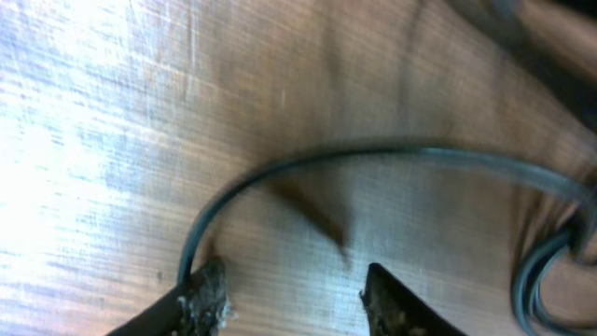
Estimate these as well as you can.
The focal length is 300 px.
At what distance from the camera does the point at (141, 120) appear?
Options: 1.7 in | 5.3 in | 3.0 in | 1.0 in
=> 3.0 in
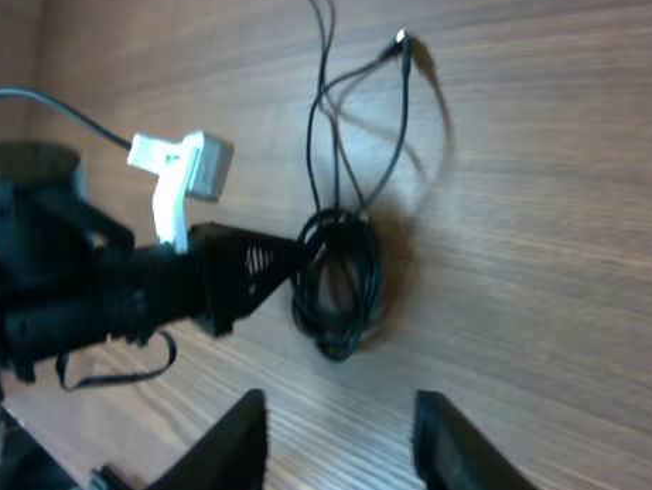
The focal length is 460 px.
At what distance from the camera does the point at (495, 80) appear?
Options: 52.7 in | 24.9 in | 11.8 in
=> 11.8 in
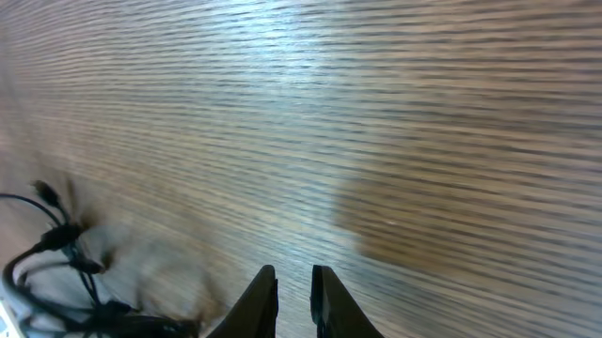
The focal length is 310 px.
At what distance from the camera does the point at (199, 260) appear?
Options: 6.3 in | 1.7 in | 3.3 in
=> 6.3 in
